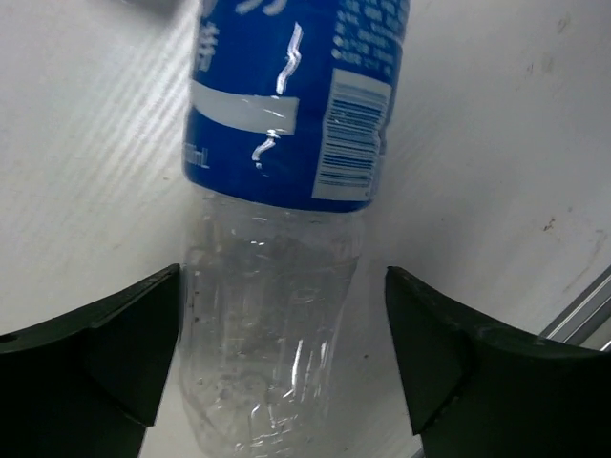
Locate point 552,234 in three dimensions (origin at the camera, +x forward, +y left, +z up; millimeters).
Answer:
(178, -122, -1)

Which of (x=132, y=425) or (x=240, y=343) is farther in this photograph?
(x=240, y=343)

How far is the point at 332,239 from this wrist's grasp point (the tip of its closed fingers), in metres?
0.027

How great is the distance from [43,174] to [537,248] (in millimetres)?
224

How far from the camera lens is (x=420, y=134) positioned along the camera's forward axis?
0.159 m

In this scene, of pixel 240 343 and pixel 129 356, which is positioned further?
pixel 240 343

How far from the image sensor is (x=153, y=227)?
16.1cm

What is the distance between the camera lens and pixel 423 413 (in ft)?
0.335

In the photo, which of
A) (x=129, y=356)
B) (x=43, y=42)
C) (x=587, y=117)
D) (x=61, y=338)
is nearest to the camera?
(x=61, y=338)

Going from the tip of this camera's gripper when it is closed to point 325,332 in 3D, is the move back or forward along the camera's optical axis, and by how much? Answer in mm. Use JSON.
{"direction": "forward", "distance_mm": 30}

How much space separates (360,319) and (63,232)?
5.46 inches

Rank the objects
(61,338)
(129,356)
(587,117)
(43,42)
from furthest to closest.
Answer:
(587,117)
(43,42)
(129,356)
(61,338)

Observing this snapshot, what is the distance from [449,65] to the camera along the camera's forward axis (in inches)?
5.97

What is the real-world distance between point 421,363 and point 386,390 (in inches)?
4.11

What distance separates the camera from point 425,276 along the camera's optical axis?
0.178 meters

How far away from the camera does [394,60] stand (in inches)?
4.00

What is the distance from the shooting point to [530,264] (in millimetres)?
182

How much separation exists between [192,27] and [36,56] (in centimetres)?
5.9

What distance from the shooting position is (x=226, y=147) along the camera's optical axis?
9.9 centimetres

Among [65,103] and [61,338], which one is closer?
[61,338]

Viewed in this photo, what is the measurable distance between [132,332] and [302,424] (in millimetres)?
127

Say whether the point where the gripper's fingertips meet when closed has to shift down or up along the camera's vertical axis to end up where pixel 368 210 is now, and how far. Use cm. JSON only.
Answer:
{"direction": "up", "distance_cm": 2.7}

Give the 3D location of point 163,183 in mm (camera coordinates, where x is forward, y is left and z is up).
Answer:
(156, 56, 20)

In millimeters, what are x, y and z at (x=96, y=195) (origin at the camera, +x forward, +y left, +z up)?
(155, 84, 16)

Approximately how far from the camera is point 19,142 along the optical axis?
14.7cm

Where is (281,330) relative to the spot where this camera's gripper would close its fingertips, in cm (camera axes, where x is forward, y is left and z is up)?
(2.1, 0.2, -2.8)

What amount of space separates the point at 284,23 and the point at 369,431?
0.657ft
